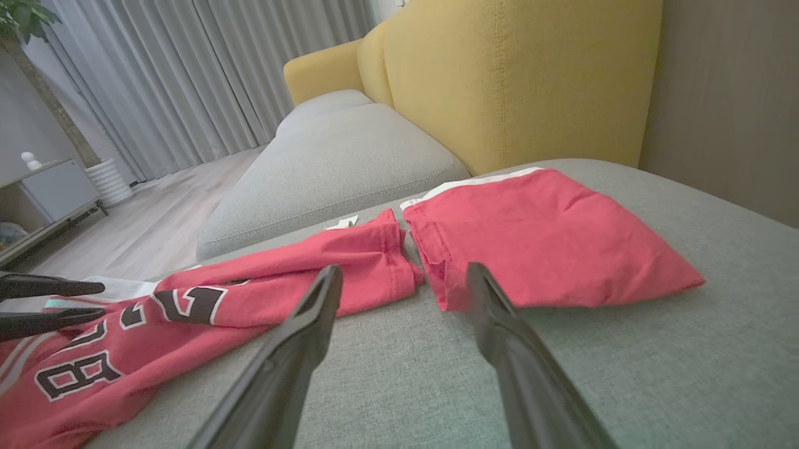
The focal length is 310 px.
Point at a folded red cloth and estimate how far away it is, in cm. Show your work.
Position in the image: (549, 237)
Edge pixels: (415, 241), (657, 234)
Span in pixels = sqrt((657 - 415)**2 + (241 - 234)**2) = 242 px
Real span ~ 15.6 cm
Distance = focal length * real span / span in pixels = 310 * 15.6 / 242 = 20.0 cm
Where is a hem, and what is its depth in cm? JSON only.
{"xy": [394, 249], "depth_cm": 25.5}
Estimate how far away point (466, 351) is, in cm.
18.5
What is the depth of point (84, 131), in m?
2.741
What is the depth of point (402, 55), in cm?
100.4
